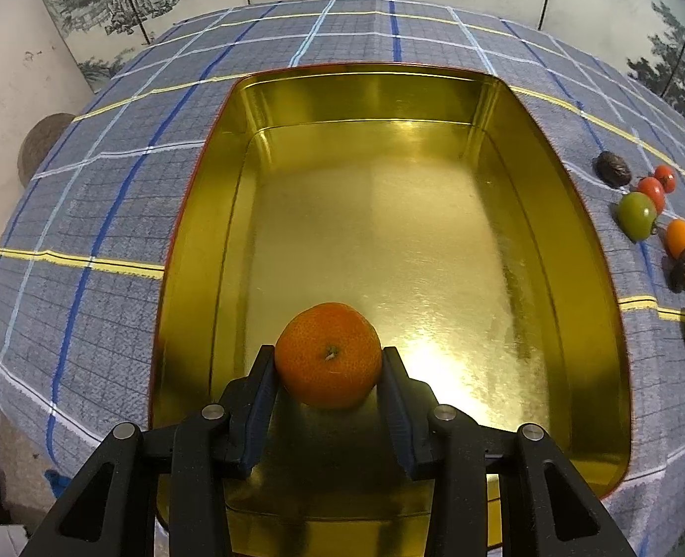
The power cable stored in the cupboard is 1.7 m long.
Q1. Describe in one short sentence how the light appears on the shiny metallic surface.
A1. A bright glare reflects off the surface toward the lower right.

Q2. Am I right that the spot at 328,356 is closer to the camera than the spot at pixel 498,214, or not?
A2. Yes.

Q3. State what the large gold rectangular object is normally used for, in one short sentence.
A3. It is normally used for holding or carrying items.

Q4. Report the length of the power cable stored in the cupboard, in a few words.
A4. 1.7 m

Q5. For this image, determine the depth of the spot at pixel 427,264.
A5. 5.9 inches.

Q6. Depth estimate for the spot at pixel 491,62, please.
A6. 9.9 inches.

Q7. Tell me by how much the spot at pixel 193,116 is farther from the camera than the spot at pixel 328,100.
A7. 1.6 inches.

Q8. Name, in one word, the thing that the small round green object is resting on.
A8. Tablecloth

